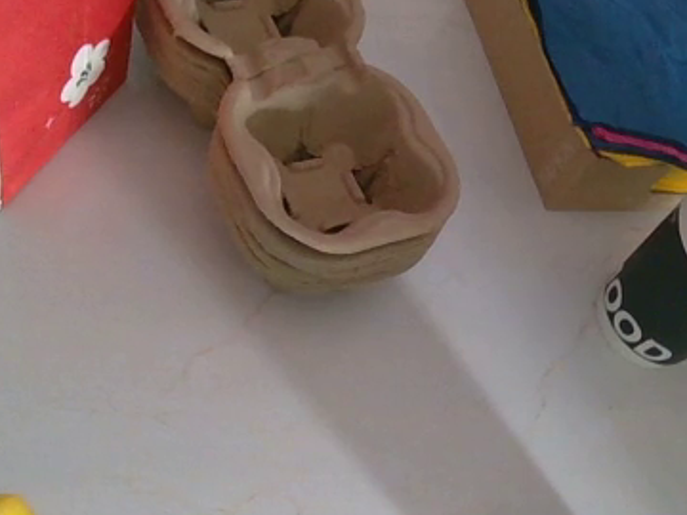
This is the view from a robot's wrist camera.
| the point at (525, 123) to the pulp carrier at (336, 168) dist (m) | 0.16 |
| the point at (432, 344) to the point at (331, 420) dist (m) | 0.07 |
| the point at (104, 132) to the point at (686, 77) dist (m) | 0.37 |
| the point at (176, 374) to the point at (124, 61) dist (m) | 0.17 |
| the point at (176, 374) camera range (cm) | 35 |
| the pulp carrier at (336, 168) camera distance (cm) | 39 |
